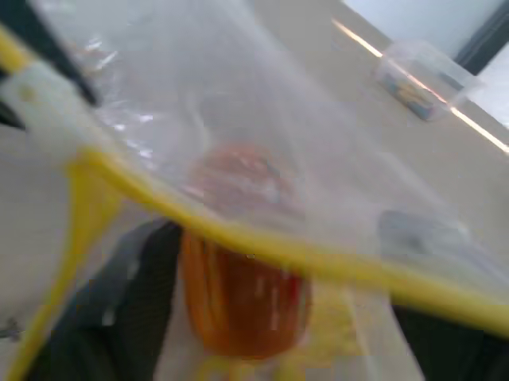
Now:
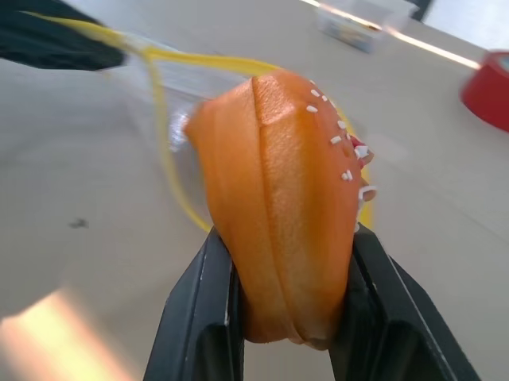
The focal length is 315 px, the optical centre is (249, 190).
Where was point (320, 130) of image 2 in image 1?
moved
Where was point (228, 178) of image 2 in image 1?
moved
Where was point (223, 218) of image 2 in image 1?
moved
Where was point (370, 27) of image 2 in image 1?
[434, 96]
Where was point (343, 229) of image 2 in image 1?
moved
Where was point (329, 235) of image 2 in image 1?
moved
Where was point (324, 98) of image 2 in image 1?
moved
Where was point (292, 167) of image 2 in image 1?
moved
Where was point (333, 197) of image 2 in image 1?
moved
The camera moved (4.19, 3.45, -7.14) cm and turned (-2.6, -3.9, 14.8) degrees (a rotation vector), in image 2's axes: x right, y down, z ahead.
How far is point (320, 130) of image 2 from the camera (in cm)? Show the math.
In image 1: it moved, so can't triangulate
Depth by eye: about 6.4 cm
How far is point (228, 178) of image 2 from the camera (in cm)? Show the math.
In image 1: it moved, so can't triangulate
Depth by eye: about 6.5 cm
